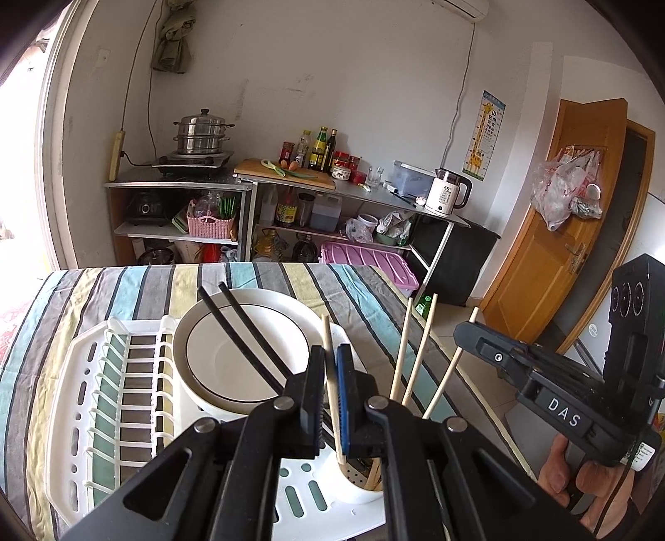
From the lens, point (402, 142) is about 134.0 cm away.
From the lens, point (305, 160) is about 131.5 cm away.
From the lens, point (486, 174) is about 152.2 cm away.
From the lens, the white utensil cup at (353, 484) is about 14.4 cm away.
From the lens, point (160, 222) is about 101.9 cm away.
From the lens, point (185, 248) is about 126.2 cm away.
